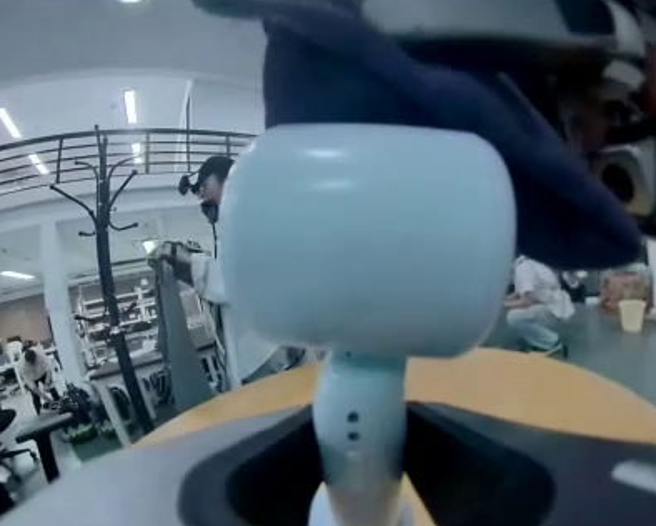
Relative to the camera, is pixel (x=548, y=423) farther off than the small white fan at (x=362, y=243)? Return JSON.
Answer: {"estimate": true}
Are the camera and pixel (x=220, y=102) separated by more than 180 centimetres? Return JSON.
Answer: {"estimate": true}
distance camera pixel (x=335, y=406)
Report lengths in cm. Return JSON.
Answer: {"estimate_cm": 7.0}
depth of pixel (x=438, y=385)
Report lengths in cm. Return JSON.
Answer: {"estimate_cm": 46.1}
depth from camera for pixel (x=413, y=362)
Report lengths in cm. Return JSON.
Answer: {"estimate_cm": 61.1}
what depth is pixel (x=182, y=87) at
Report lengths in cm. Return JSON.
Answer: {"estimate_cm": 363.2}
